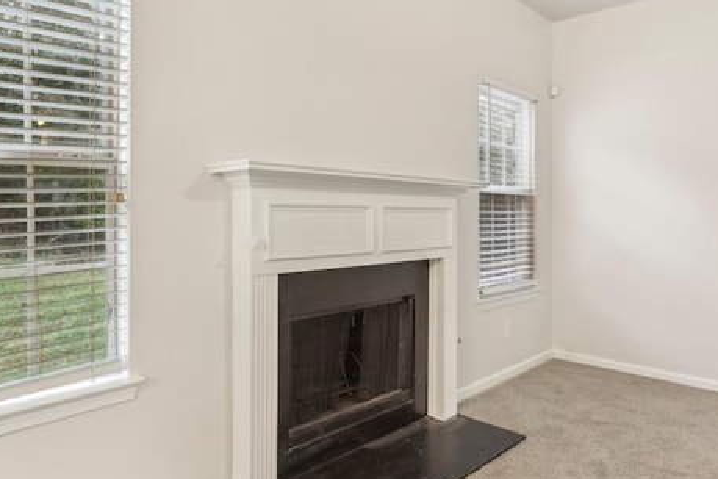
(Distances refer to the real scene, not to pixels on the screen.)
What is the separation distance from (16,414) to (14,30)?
1.18 m

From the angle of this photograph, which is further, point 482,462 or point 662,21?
point 662,21

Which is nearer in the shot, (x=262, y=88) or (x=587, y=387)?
(x=262, y=88)

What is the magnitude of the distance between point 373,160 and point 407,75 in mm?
594

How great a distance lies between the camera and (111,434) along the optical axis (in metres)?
1.77

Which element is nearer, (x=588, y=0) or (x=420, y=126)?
(x=420, y=126)

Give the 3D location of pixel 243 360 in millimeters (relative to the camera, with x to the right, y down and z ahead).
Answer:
(-468, 485, 2060)

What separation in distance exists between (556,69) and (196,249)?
3623 mm

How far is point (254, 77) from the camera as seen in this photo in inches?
84.8

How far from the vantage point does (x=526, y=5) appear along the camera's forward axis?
13.2ft

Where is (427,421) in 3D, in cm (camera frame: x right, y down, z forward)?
(38, 103, 303)

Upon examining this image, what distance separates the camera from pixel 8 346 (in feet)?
5.05

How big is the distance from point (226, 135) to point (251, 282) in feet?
2.00

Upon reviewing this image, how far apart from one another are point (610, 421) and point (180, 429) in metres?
2.50

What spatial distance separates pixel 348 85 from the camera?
259 centimetres

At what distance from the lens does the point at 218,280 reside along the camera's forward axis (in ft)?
6.74

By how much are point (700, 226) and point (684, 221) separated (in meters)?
0.10

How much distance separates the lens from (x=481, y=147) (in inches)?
144

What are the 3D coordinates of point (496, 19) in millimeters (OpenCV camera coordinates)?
(962, -1554, 3689)

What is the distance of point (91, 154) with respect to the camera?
170 centimetres

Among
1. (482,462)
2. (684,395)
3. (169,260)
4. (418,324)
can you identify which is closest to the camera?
(169,260)

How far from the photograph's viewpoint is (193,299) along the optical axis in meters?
1.98

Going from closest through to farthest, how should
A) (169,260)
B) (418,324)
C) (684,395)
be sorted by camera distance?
(169,260) < (418,324) < (684,395)
